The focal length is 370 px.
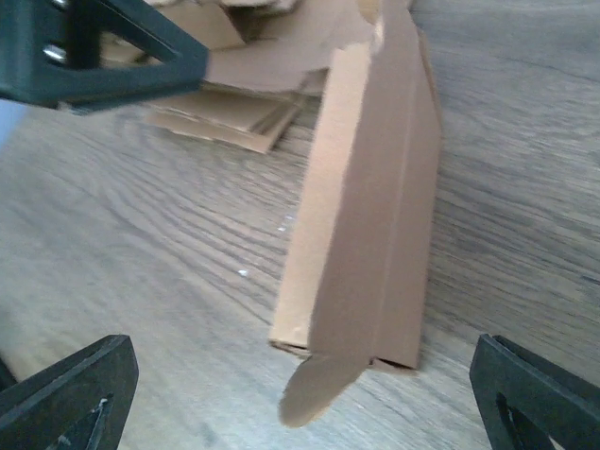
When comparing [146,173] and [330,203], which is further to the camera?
[146,173]

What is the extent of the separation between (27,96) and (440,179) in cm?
24.4

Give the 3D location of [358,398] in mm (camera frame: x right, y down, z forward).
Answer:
(38, 112, 236)

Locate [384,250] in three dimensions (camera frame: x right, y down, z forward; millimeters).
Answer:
(37, 11, 163)

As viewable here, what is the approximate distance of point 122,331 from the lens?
32.8 cm

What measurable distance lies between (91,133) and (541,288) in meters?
0.49

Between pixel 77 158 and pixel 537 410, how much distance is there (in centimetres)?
51.0

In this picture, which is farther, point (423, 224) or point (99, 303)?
point (99, 303)

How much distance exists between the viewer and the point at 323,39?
346 millimetres

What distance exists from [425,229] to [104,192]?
346 mm

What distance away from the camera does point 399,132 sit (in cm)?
17.6

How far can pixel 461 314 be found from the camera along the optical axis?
23.1 centimetres

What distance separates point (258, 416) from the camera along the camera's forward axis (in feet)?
0.84

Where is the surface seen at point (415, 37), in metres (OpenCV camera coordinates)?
(0.061, -0.100, 0.195)

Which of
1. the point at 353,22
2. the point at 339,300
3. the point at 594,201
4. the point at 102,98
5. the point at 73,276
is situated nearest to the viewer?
the point at 339,300

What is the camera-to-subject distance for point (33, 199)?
0.45 m

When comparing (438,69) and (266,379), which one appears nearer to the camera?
(266,379)

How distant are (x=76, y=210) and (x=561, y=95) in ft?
1.55

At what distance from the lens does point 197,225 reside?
0.34 meters

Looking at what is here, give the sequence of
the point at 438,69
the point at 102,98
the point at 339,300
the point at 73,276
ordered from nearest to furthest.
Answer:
the point at 339,300
the point at 102,98
the point at 438,69
the point at 73,276

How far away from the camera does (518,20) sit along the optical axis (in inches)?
11.39

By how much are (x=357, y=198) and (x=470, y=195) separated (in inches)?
5.83

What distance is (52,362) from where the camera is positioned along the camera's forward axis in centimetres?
34.7
